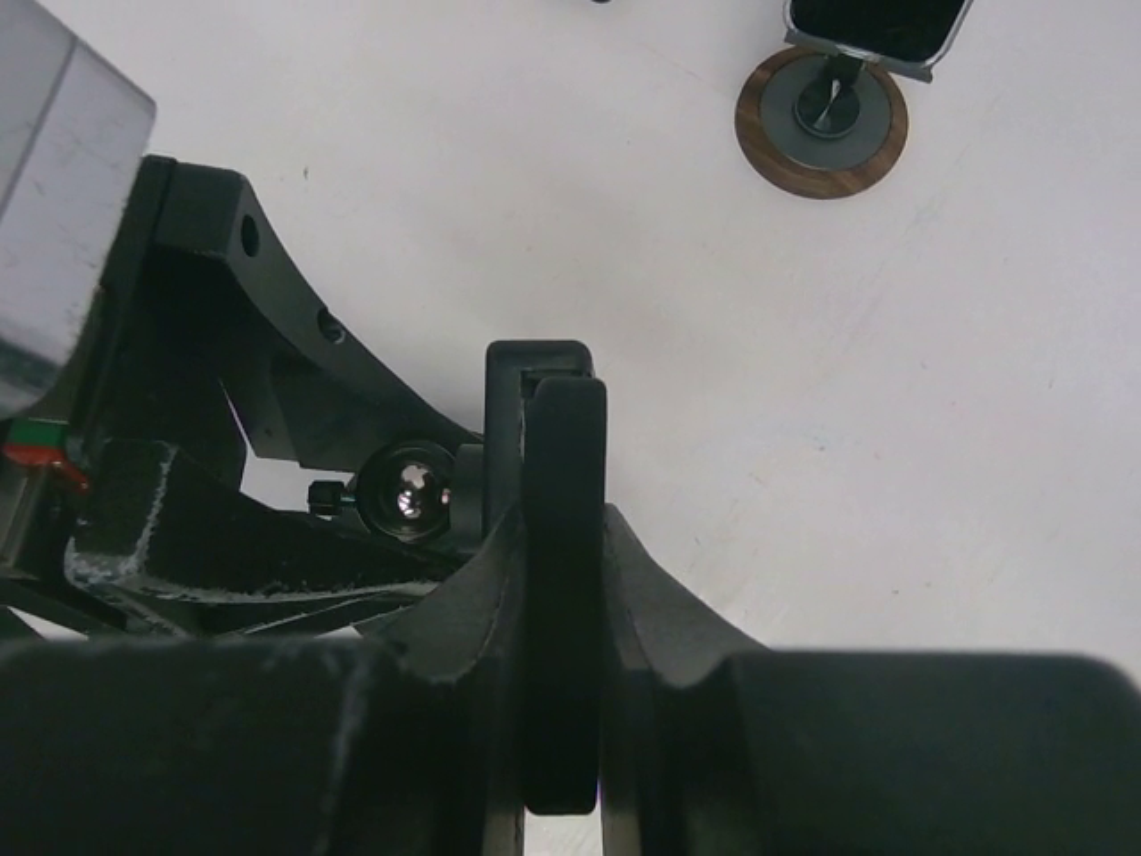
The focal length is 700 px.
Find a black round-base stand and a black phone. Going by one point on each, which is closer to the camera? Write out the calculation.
Black round-base stand: at (822, 120), depth ≈ 37.3 cm
Black phone: at (910, 31), depth ≈ 30.1 cm
Compare the depths: 30.1 < 37.3
Closer to the camera: black phone
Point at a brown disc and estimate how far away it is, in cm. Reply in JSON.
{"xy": [810, 182], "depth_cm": 37.1}
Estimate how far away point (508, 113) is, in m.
0.391
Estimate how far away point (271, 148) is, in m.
0.390
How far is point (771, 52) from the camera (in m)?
0.395
